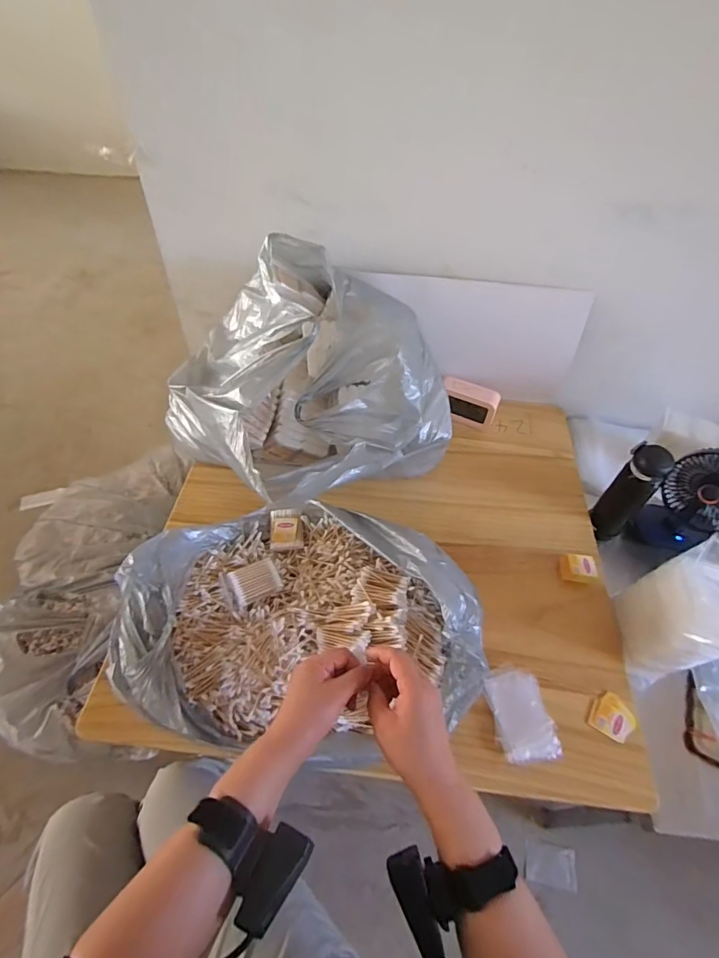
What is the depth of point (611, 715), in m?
0.652
